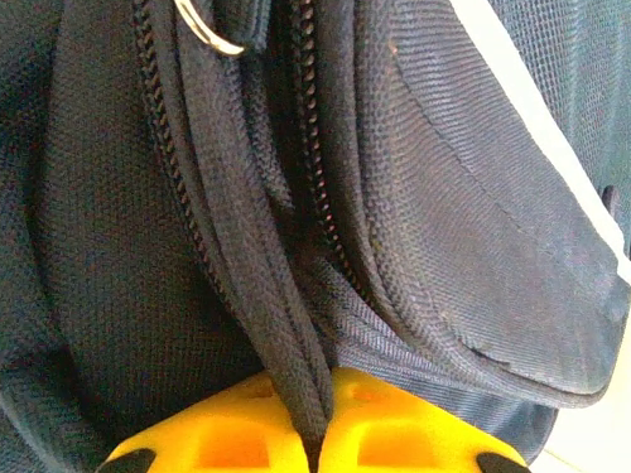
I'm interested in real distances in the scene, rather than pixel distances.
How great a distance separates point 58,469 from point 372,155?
0.251ft

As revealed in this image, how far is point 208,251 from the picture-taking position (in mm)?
73

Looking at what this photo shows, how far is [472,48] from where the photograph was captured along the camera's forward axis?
0.291 feet

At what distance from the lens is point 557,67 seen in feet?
0.406

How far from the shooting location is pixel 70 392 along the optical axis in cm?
8.9

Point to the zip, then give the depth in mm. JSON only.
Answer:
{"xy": [314, 394], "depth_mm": 74}

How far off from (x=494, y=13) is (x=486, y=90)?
1.5cm

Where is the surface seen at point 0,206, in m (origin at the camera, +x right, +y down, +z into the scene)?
(-0.052, -0.005, 0.081)

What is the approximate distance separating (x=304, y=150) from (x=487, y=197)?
0.050 meters

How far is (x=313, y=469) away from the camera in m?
0.070

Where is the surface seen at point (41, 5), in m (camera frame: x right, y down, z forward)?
(-0.043, -0.036, 0.076)

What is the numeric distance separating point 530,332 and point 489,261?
33mm

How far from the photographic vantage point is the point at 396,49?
2.75 inches

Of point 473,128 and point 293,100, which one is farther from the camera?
point 473,128

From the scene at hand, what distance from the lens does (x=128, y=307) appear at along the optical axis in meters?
0.086

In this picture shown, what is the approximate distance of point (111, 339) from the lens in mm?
88

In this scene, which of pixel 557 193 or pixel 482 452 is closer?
pixel 482 452

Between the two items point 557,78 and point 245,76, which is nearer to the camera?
point 245,76
